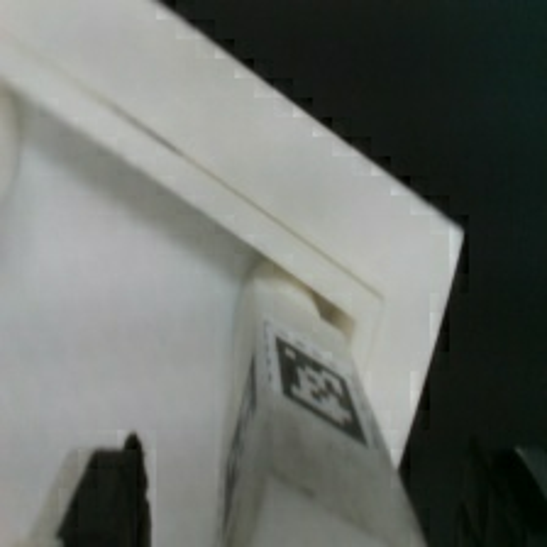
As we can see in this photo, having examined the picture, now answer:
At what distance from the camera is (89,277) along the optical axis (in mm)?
143

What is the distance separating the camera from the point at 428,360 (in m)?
0.130

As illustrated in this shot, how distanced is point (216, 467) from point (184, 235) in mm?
55

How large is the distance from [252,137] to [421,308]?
63 millimetres

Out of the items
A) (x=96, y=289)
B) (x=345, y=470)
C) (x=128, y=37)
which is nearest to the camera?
(x=345, y=470)

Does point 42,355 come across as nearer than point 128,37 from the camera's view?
No

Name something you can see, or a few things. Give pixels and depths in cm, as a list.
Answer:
- leg (306, 404): 8.4 cm

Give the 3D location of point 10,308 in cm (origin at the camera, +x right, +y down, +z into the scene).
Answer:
(-9.8, 0.8, 14.2)

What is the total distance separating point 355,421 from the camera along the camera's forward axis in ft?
0.289

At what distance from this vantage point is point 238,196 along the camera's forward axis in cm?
11.8

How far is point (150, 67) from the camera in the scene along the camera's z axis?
0.112 metres

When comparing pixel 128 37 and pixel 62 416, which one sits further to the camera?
pixel 62 416

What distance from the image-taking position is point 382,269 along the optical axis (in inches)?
4.91

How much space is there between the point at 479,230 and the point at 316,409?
0.341 ft

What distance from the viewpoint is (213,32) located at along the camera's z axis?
13.7cm

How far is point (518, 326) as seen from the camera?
162 mm

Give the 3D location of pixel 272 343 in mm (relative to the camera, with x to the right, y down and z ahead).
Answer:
(-1, 11, 98)

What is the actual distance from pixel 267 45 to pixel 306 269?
1.96 inches
